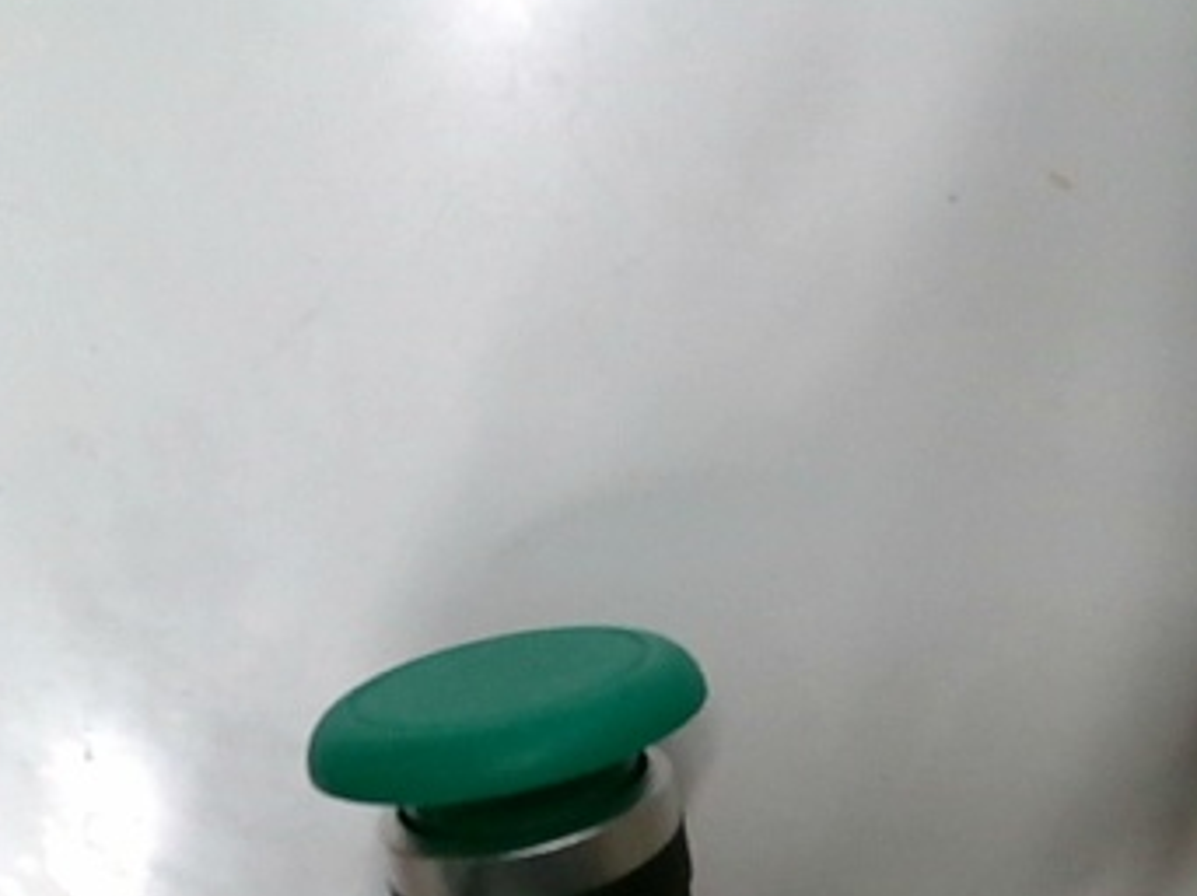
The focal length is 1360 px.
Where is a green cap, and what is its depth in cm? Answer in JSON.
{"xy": [512, 736], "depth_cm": 12.7}
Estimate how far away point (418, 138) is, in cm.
15.5
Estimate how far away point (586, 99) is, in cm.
15.4
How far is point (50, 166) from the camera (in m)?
0.154
